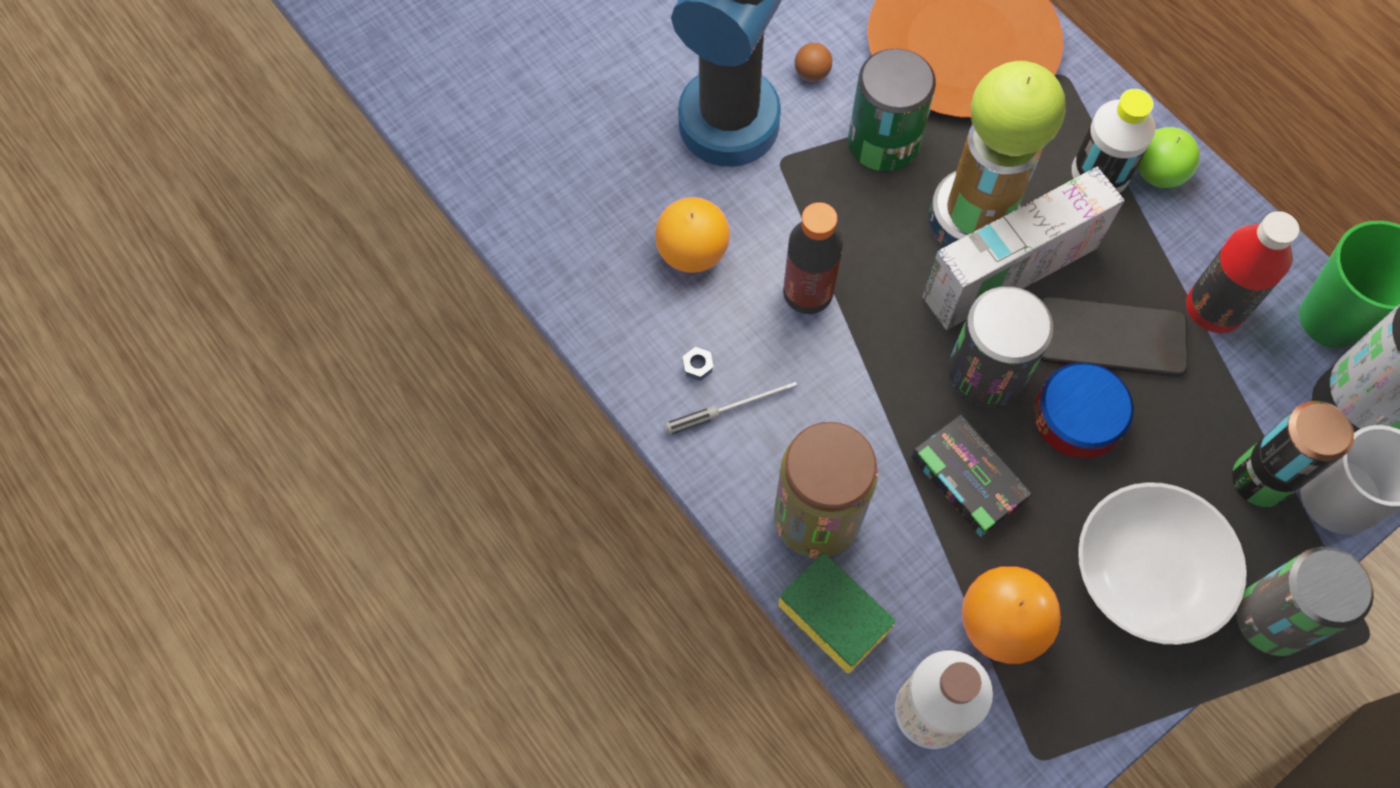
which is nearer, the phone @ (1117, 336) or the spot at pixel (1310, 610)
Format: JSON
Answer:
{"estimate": "spot at pixel (1310, 610)"}
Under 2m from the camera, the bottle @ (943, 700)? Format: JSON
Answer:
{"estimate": true}
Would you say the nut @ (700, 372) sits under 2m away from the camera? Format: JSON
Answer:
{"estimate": true}
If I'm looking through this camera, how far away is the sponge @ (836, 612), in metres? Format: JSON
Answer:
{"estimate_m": 1.11}
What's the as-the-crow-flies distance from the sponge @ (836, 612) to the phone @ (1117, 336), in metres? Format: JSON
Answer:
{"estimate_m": 0.39}
